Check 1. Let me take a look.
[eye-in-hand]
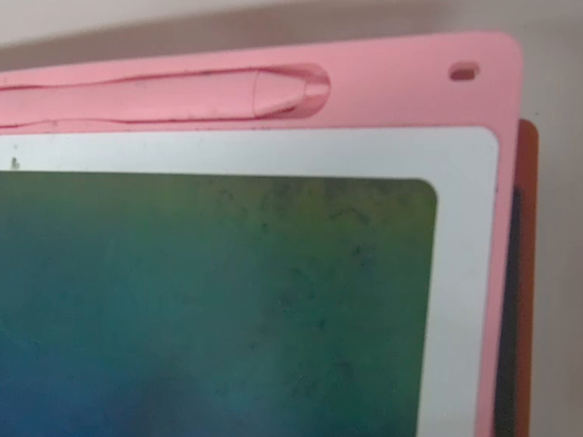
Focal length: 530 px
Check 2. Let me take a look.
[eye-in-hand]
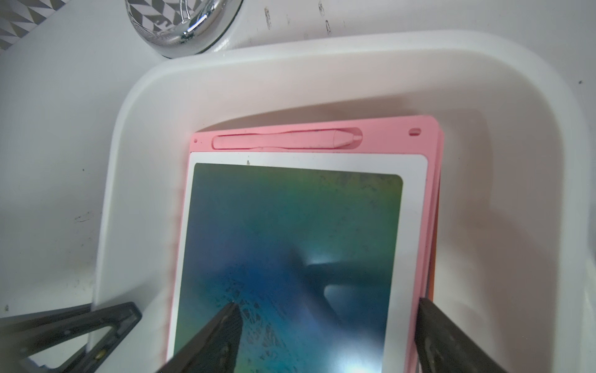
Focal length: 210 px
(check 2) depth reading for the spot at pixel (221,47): 215 millimetres
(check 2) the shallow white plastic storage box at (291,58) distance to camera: 107 millimetres
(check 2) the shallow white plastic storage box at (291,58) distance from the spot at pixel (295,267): 99 millimetres
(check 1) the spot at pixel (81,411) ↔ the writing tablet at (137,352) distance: 18 millimetres
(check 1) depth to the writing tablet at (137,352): 99 millimetres
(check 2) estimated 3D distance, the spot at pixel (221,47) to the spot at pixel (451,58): 211 millimetres
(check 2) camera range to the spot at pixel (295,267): 105 millimetres
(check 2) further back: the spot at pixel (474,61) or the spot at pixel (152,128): the spot at pixel (152,128)
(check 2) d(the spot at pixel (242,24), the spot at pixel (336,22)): 97 millimetres
